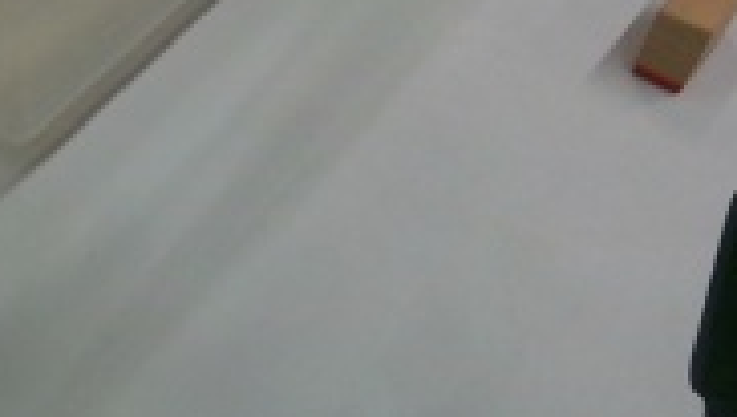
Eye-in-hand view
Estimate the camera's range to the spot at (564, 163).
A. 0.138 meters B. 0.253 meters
B.

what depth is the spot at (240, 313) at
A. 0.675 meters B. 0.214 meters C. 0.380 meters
B.

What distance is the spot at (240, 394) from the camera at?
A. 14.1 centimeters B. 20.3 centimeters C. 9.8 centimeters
B.

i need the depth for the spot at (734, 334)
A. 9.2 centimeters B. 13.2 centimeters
A.

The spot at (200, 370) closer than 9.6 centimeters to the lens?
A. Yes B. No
B.

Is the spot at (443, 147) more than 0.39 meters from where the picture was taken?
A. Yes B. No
B.

